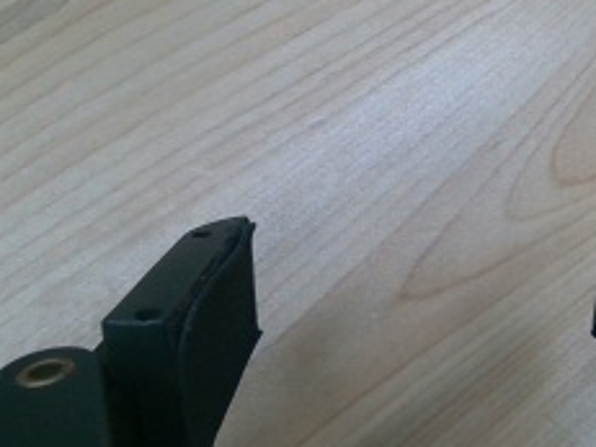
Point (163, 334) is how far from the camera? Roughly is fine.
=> ~7 cm
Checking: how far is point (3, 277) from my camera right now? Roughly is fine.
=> ~13 cm
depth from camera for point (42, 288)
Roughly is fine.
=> ~13 cm
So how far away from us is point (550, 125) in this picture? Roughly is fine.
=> ~13 cm
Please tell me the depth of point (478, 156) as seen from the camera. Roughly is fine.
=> ~13 cm
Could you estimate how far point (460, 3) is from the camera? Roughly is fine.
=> ~15 cm
